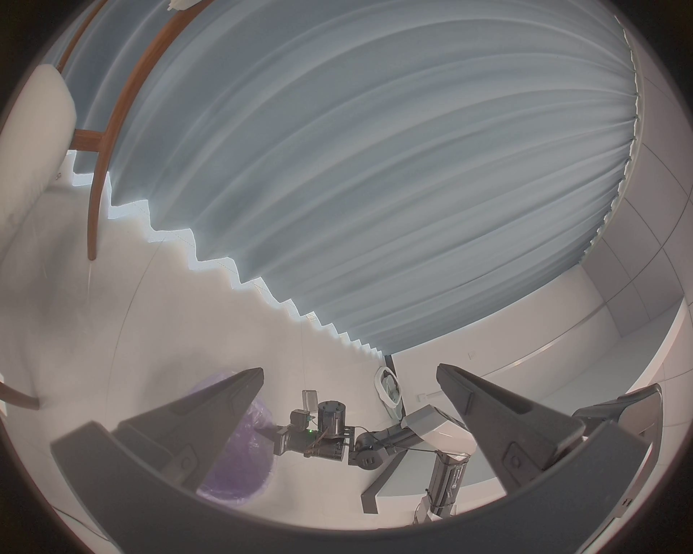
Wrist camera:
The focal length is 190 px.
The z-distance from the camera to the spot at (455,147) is 0.444m.
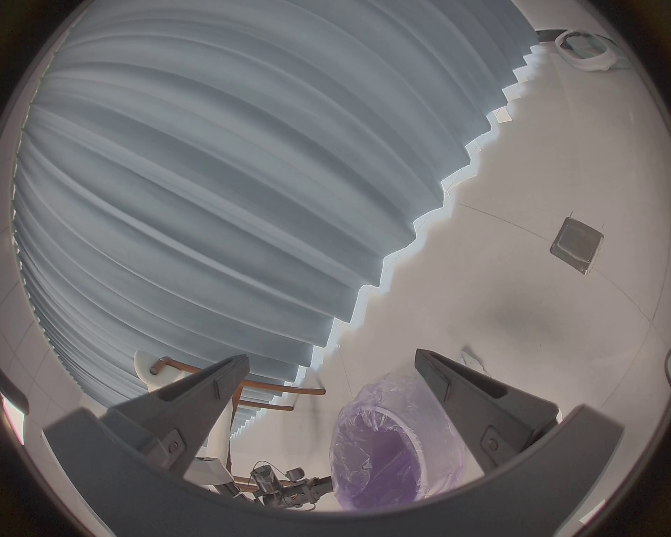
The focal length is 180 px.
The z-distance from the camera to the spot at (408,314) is 0.560m.
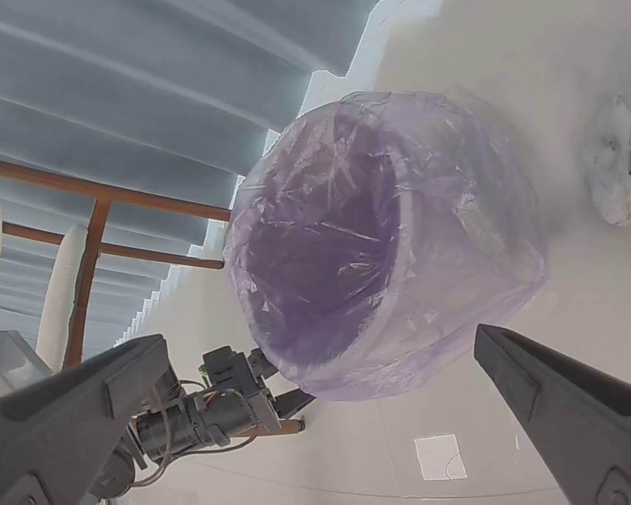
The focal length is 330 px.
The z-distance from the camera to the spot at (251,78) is 0.628m.
